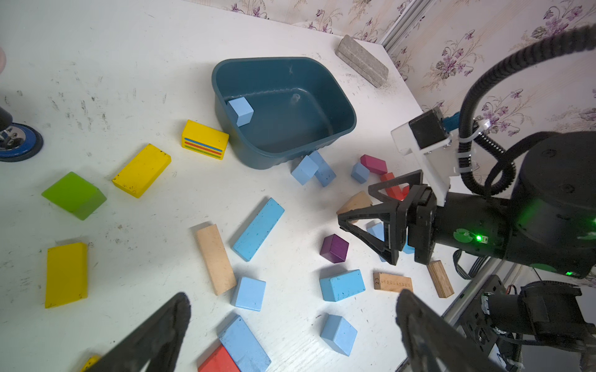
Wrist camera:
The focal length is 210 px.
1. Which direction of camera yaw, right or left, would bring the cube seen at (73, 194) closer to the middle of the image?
Left.
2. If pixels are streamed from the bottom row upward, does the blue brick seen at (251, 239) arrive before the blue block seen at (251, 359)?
No.
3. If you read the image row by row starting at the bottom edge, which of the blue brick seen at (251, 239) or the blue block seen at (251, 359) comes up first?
The blue block.
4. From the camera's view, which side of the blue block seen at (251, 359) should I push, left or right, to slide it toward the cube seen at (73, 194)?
Right.
